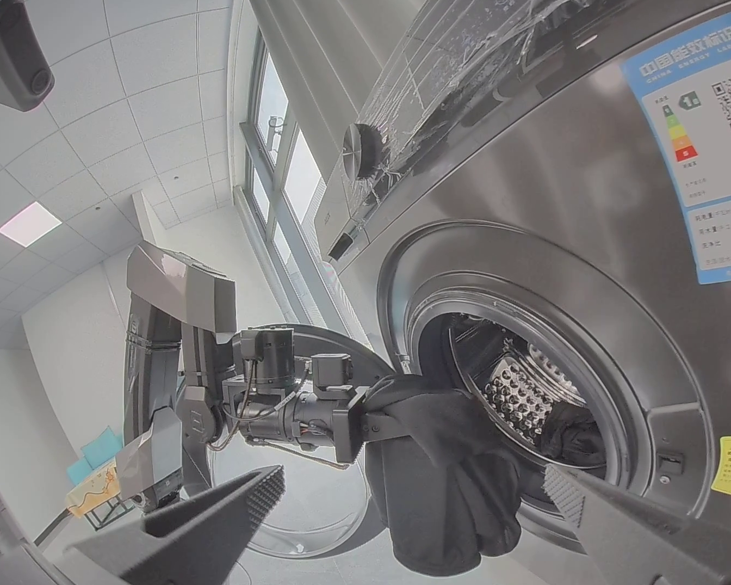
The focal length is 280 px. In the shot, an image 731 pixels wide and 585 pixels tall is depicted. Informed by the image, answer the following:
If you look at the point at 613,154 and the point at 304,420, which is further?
the point at 304,420

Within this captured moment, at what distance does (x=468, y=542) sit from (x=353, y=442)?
16.3 centimetres

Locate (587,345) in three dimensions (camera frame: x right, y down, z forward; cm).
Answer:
(15.2, 3.4, 15.5)

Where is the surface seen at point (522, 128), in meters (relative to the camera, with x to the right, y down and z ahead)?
(0.085, -0.097, 0.135)

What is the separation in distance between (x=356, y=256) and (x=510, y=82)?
0.31m

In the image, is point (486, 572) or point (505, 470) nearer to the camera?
point (505, 470)

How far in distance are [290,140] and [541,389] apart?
2.37m

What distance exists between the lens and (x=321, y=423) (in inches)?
9.43

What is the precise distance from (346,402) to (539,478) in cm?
31.9

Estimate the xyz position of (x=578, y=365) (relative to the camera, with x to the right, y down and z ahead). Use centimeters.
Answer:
(15.2, 5.0, 16.2)

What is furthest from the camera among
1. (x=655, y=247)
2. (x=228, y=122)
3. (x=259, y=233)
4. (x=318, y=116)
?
(x=259, y=233)

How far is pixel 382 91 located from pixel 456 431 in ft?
1.03

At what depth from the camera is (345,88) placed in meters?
0.91

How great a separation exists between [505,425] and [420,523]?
27.9cm

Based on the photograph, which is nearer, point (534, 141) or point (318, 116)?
point (534, 141)

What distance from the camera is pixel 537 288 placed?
0.18 m

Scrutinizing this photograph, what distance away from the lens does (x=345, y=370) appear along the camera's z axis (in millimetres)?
250

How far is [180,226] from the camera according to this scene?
12.057 feet

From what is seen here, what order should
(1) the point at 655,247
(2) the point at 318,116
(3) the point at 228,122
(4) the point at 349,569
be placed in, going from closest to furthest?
1. (1) the point at 655,247
2. (4) the point at 349,569
3. (2) the point at 318,116
4. (3) the point at 228,122

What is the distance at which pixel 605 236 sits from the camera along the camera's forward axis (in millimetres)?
117

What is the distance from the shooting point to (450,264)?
25.9cm

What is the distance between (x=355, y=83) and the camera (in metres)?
0.86

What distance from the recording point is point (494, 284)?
21.8 cm
